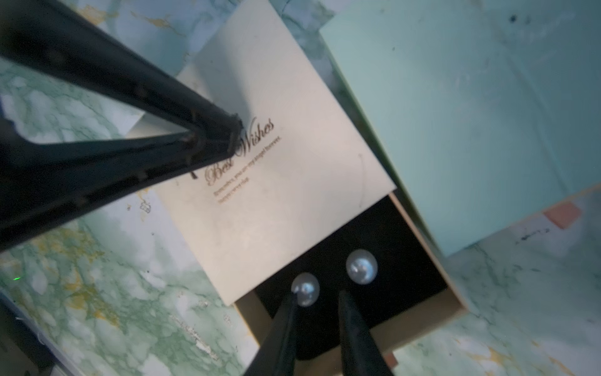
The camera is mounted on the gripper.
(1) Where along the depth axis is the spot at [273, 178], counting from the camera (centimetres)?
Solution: Approximately 8.9 cm.
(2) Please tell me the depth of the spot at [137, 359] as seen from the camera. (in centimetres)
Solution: Somewhere near 16.5 cm.
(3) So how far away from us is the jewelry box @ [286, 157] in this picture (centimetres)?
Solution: 8.7 cm, roughly.
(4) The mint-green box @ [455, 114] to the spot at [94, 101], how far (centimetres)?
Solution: Approximately 22.0 cm.
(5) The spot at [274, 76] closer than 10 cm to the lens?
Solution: yep
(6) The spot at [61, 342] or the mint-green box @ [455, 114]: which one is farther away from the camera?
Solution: Probably the spot at [61, 342].
